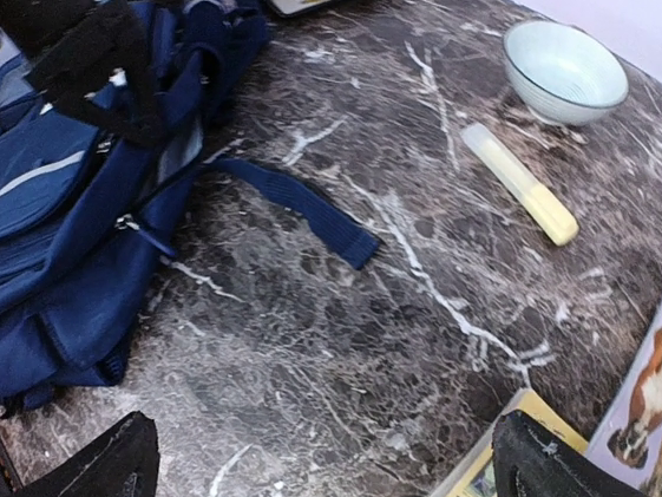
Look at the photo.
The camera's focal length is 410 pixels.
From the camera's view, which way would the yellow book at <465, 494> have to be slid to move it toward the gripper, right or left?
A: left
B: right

A: left

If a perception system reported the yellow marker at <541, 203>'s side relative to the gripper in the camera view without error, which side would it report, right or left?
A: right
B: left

A: right

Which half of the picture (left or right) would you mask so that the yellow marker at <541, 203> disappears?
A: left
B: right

B: right

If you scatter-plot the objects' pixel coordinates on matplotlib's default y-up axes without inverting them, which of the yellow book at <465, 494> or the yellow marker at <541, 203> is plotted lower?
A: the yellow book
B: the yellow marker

B: the yellow marker

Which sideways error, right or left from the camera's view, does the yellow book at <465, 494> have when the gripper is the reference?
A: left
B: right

B: right

